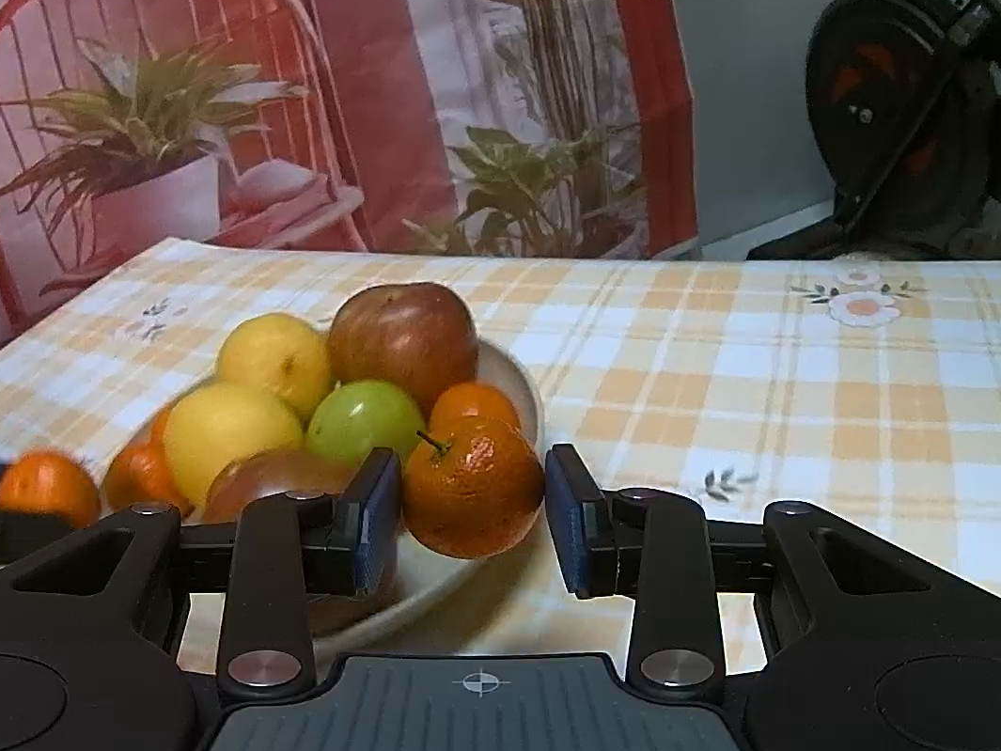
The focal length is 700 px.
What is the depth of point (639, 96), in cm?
91.8
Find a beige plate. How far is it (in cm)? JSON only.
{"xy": [512, 381], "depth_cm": 28.9}
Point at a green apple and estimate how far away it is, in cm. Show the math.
Position in the image: (366, 414)
Opposite edges: (308, 427), (422, 415)
Size in pixels = √((422 − 308)² + (427 − 415)²) = 115 px
Real size ≈ 4.3 cm
Depth = focal length × real size ÷ size in pixels = 700 × 4.3 ÷ 115 = 26.2 cm
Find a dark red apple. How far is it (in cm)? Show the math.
Position in the image: (408, 335)
Opposite edges: (339, 312), (476, 367)
Size in pixels = √((476 − 339)² + (367 − 312)²) = 148 px
Real size ≈ 6.4 cm
Depth = focal length × real size ÷ size in pixels = 700 × 6.4 ÷ 148 = 30.3 cm
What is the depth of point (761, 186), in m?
1.431
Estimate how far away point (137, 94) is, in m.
0.641
